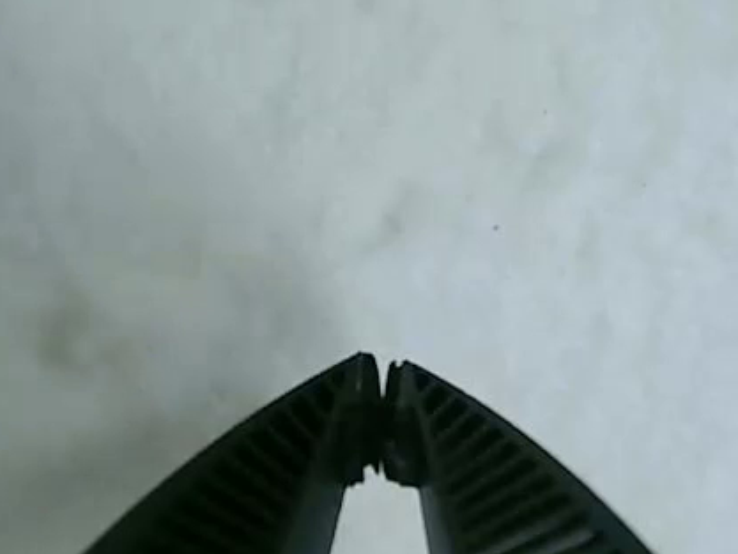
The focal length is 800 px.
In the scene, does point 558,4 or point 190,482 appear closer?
point 190,482

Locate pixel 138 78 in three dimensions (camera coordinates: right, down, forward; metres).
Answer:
(-0.040, -0.034, 0.142)

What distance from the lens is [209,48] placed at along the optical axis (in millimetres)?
146

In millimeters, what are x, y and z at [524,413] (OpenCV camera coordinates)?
(32, 28, 160)

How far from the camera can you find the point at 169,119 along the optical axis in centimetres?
14.3

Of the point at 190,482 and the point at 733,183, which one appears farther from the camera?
the point at 733,183

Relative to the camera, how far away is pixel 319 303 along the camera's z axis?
14.9cm

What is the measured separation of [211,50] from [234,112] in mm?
12

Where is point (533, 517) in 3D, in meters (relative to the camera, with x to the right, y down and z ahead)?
(0.020, 0.029, 0.095)

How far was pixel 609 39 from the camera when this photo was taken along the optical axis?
0.571 feet

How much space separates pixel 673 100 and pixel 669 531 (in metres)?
0.096

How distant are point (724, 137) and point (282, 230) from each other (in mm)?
107

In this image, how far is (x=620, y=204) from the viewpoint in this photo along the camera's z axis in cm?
17.1

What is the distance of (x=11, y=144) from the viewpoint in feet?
0.445

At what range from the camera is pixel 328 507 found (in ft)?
0.370

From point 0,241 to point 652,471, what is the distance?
5.26 inches

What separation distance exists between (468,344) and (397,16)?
0.066 m

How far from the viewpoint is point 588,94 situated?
0.561ft

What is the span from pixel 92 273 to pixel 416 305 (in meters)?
0.058

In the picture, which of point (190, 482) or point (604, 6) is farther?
point (604, 6)

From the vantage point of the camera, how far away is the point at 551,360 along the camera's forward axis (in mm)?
163
